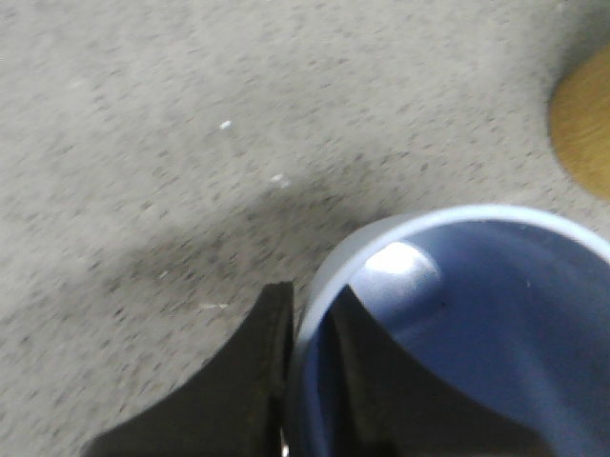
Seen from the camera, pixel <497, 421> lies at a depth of 6 cm.
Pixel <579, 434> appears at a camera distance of 12 cm.
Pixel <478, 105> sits 24 cm from the camera.
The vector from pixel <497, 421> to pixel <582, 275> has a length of 7 cm.
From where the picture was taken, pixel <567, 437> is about 12 cm away.
